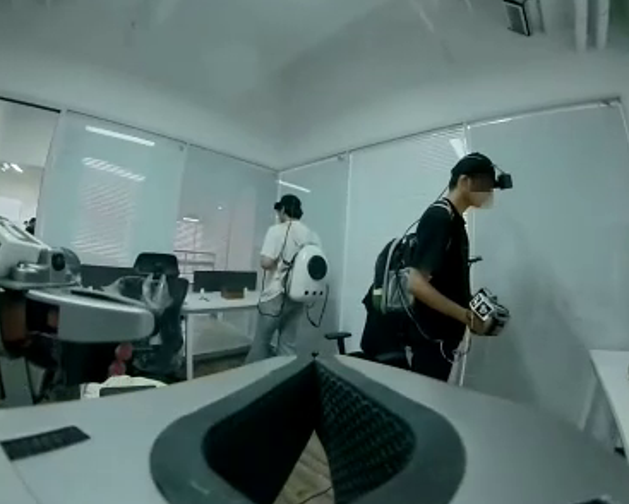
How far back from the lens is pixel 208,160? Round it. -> 8 ft, roughly.
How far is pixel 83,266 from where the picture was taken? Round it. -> 6 ft from the camera.
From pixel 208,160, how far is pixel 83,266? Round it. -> Roughly 5 ft in a straight line.
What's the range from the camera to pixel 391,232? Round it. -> 7 ft.
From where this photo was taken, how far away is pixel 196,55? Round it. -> Approximately 8 ft.
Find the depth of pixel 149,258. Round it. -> About 5 ft.
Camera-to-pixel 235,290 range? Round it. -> I'd say 9 ft.
